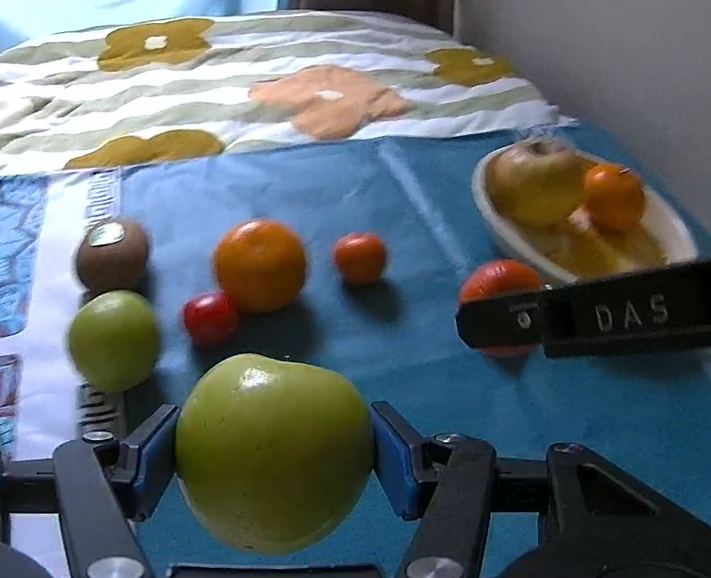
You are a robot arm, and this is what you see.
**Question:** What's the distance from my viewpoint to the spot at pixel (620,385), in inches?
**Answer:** 12.7 in

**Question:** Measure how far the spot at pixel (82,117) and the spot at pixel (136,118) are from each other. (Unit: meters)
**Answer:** 0.121 m

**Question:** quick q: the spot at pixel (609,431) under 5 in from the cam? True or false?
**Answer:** False

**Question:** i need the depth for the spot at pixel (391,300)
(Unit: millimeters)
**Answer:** 354 mm

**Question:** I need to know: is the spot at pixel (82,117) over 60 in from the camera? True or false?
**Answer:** False

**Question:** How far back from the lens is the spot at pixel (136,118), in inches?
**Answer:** 34.0 in

